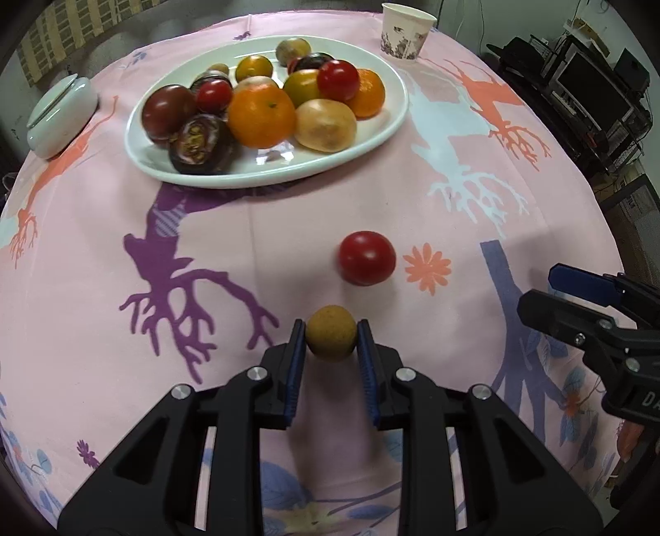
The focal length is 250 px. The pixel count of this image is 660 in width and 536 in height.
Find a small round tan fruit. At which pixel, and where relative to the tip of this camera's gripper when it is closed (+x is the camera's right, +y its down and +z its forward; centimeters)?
[331, 333], offset (0.1, -0.3, -2.1)

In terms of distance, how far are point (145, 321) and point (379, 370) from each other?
139 millimetres

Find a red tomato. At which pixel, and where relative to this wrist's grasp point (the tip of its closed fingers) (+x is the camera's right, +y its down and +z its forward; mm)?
(366, 258), offset (19, -37, 0)

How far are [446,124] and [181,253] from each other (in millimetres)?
261

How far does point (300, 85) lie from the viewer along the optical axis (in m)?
0.16

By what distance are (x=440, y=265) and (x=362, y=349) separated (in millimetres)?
88

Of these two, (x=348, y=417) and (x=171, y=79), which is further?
(x=171, y=79)

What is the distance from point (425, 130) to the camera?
7.98 inches

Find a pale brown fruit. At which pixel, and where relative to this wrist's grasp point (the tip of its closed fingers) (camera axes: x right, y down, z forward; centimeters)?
[325, 125], offset (-0.3, -12.3, 1.7)

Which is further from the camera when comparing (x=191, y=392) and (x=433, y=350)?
(x=433, y=350)

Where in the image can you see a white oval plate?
(387, 123)

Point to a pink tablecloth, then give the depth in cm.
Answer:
(288, 215), 15.7 cm

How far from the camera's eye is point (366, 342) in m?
0.10

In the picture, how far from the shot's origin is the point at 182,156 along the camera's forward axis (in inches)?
4.87

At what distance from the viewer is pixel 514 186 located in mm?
189

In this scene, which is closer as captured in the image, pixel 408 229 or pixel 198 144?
pixel 198 144

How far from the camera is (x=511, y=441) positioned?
0.04 m

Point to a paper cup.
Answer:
(404, 30)

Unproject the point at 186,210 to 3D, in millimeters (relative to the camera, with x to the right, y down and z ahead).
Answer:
(-99, -35, 152)

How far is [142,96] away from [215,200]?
0.24m

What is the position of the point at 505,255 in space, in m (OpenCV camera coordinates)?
(0.136, -0.006, 0.164)

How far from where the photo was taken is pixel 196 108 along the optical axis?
0.438 ft

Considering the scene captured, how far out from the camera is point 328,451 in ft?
0.36
